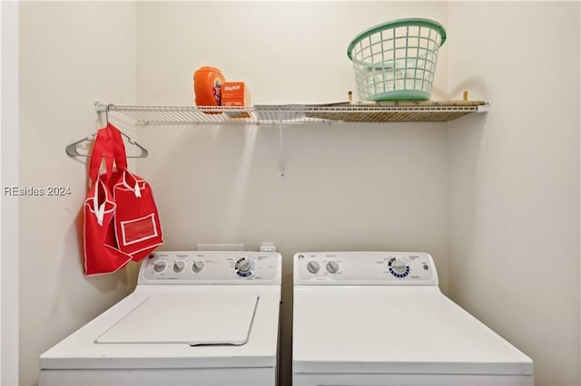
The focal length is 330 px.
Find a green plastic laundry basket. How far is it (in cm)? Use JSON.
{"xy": [397, 60], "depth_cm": 145.6}
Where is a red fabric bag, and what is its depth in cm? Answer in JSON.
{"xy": [117, 209], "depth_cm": 149.8}
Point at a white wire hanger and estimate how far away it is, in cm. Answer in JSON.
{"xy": [92, 137], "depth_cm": 147.9}
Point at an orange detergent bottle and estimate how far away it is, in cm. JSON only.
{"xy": [208, 86], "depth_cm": 155.1}
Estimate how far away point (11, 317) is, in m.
1.11
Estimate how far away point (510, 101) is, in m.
1.34
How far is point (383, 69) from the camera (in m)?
1.45
